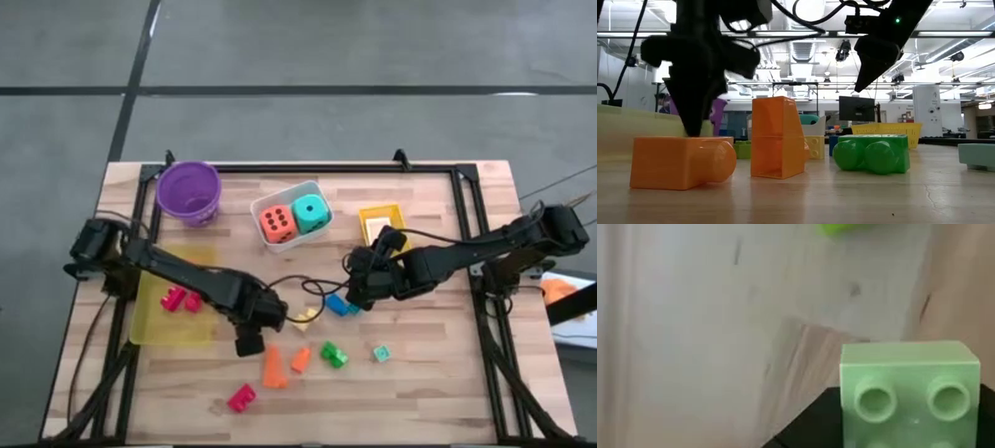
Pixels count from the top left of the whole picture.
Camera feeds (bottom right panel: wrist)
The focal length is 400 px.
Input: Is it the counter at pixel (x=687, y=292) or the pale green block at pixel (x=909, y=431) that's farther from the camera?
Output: The counter.
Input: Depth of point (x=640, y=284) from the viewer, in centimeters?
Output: 14.5 cm.
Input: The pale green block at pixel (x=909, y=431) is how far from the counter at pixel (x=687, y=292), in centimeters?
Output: 9.0 cm.
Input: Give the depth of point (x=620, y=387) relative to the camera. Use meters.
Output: 0.159 m.
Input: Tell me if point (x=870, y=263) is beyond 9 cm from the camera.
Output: Yep.
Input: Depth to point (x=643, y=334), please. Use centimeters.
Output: 15.0 cm.
